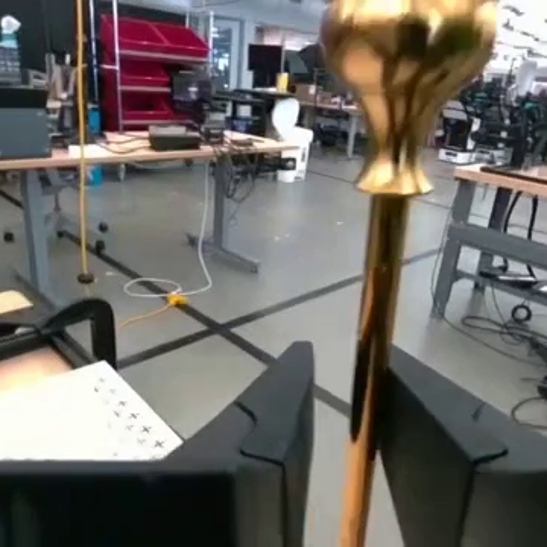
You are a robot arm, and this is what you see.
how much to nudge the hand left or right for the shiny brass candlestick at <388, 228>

0.5 centimeters right

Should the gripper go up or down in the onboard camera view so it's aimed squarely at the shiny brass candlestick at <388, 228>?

up

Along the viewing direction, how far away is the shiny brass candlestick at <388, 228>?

7.8 centimeters

